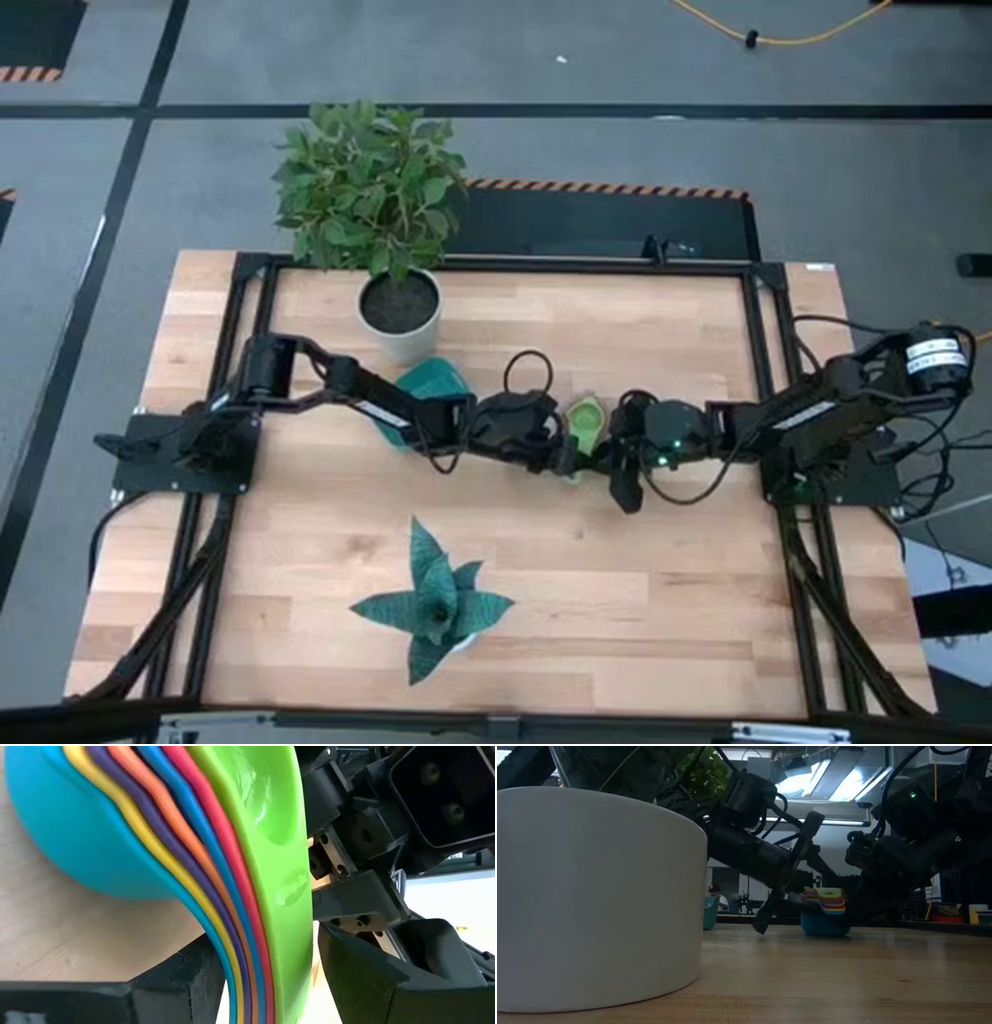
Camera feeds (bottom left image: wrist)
How far across, left or right, is the bundled handles @ column 263, row 976 from the jaws in centimeters?
0.5 centimetres left

